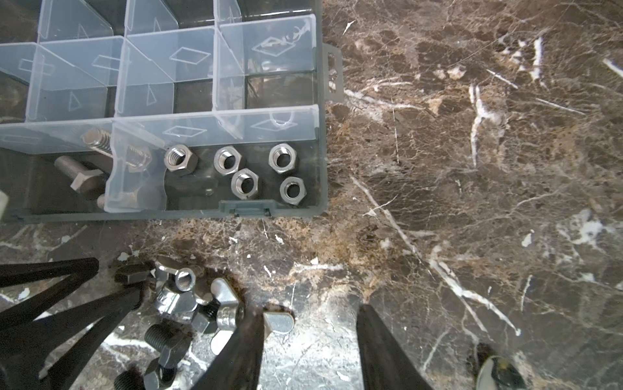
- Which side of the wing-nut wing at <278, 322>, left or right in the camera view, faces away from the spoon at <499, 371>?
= left
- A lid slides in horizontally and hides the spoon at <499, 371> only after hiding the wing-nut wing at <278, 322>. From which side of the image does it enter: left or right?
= left
